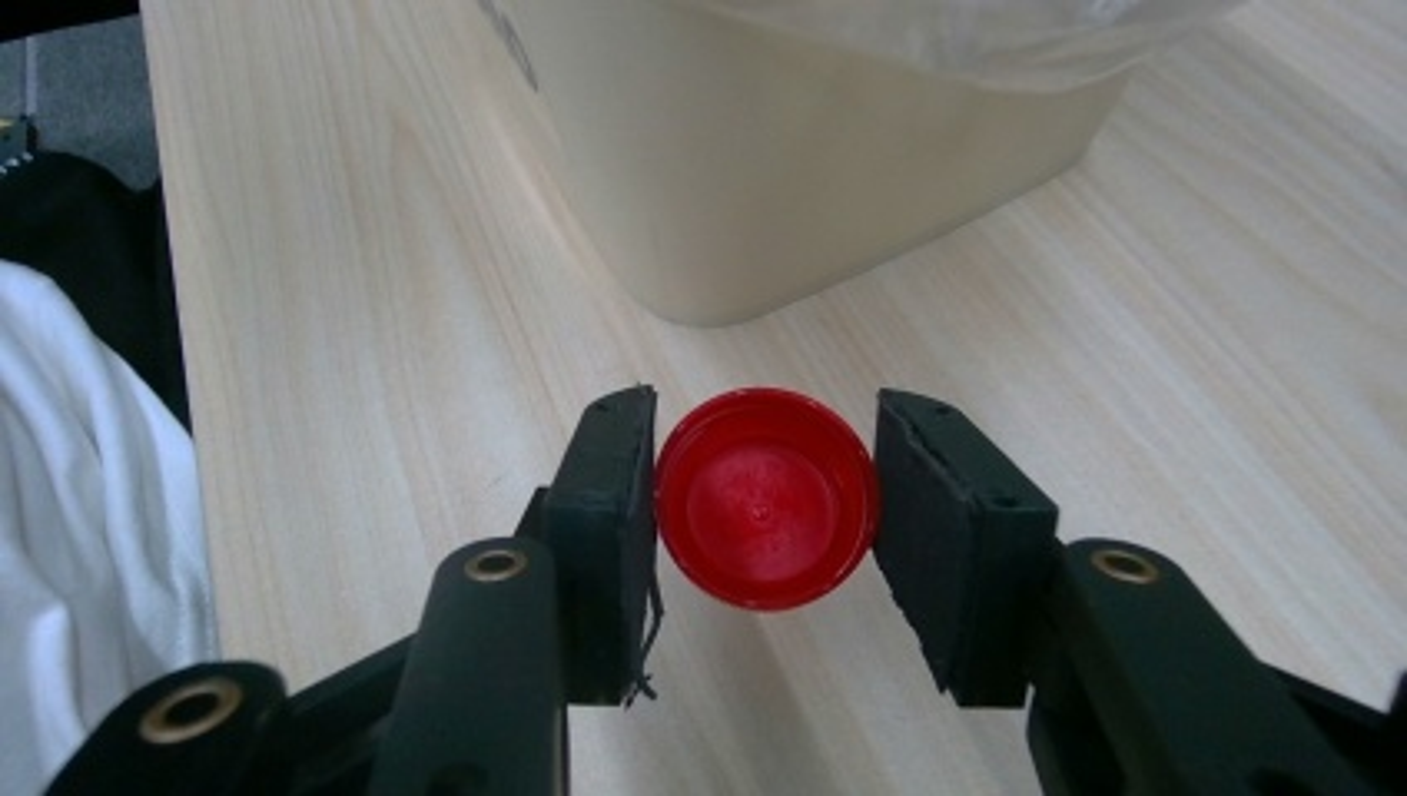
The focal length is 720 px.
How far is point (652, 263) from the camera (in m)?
0.156
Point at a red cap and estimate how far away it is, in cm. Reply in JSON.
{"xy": [764, 499], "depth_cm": 9.7}
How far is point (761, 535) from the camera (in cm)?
9.5
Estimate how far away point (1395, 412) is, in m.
0.154
